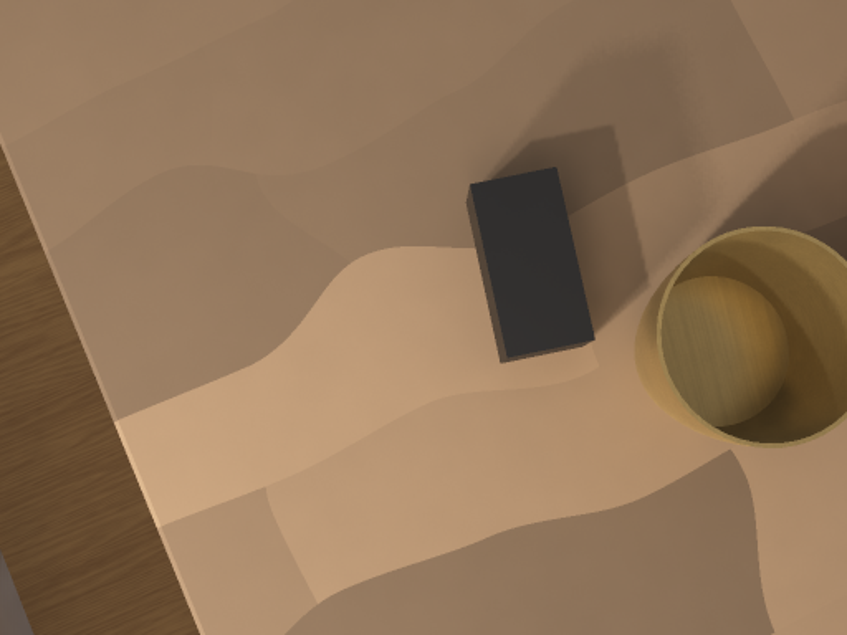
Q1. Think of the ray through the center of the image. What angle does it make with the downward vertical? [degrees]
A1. 6

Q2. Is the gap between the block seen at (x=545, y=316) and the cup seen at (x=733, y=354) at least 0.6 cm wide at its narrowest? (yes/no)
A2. Yes

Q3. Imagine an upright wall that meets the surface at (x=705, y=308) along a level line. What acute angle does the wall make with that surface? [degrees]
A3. 90

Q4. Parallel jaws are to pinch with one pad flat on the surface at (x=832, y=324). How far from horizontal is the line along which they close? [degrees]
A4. 5

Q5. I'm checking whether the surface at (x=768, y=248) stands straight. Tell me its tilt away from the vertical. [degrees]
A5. 4

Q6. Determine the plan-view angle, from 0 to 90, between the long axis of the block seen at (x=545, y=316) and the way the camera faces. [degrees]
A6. 14

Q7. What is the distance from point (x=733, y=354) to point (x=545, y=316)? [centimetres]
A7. 7.0

